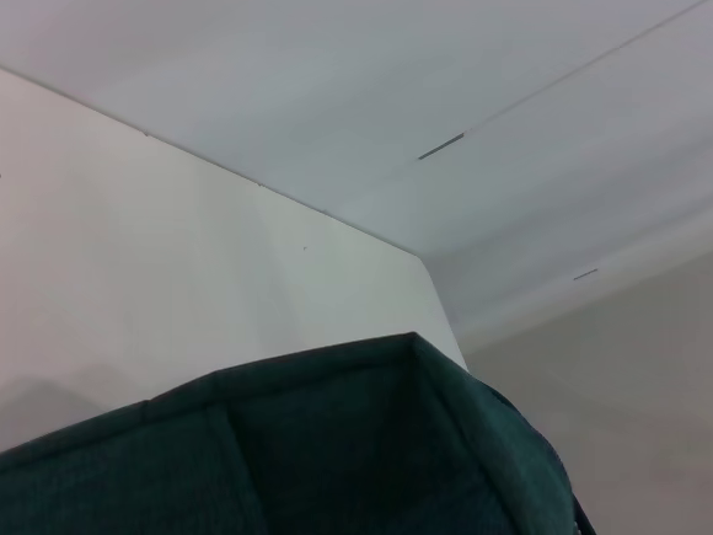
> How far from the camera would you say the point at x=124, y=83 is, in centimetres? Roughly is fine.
The camera is 43 cm from the point at x=124, y=83.
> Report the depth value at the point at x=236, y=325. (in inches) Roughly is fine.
Around 19 in.
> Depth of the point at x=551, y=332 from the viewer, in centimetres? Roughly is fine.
The camera is 154 cm from the point at x=551, y=332.
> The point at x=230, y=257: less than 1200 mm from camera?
yes
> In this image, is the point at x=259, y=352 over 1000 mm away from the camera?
no
